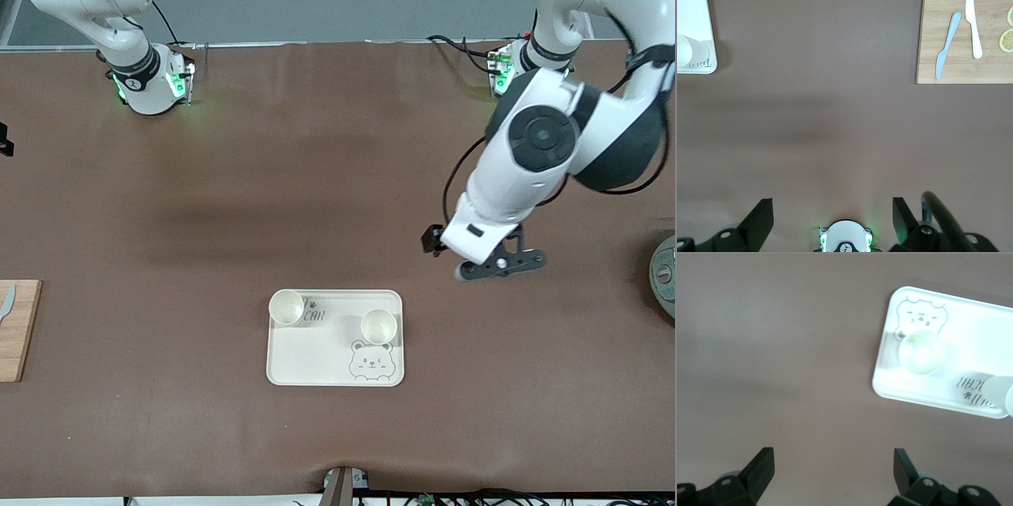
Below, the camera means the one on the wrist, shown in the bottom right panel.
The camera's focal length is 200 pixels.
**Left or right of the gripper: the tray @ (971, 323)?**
Right.

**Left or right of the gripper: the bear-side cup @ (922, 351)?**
Right.

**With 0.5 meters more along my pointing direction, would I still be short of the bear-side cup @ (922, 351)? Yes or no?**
No.

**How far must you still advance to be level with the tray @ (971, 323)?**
251 millimeters.

